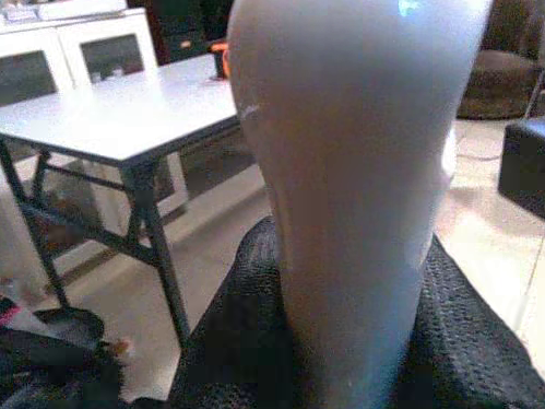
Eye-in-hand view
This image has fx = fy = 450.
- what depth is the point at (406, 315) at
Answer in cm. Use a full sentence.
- The point at (406, 315) sits 6.0 cm from the camera.
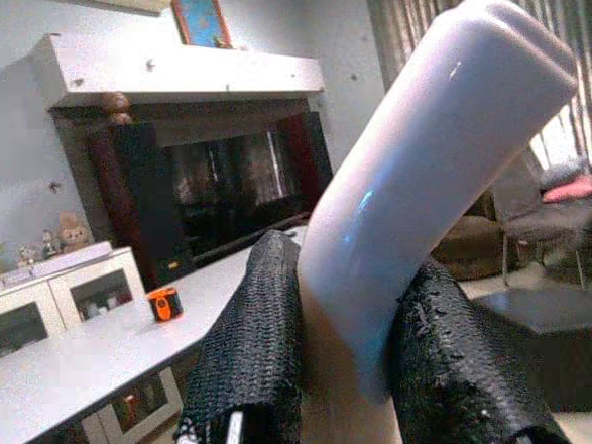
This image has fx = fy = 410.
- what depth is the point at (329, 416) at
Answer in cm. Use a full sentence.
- The point at (329, 416) sits 7.9 cm from the camera.
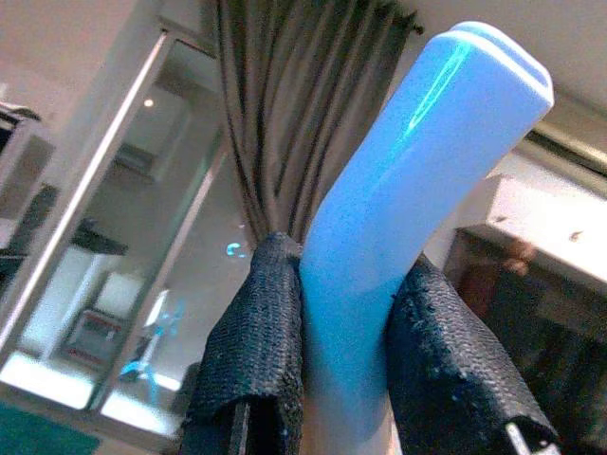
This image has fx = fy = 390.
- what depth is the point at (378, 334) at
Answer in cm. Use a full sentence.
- The point at (378, 334) sits 7.3 cm from the camera.
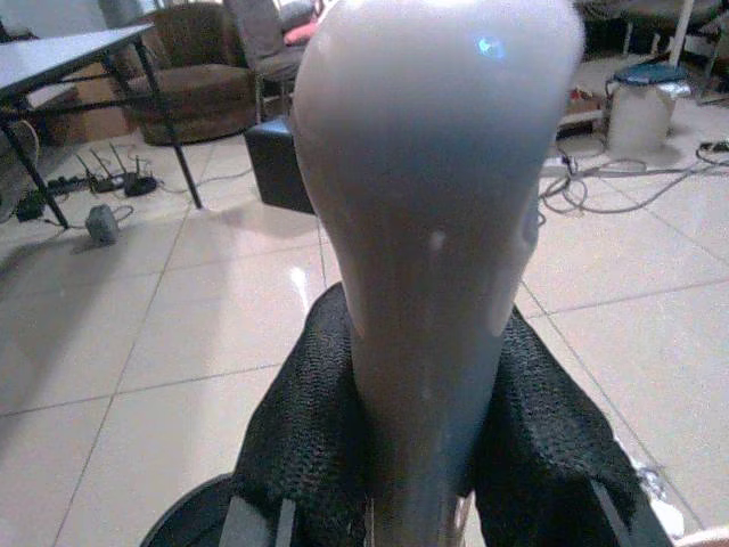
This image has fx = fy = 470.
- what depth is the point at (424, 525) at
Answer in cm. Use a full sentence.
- The point at (424, 525) sits 7.6 cm from the camera.
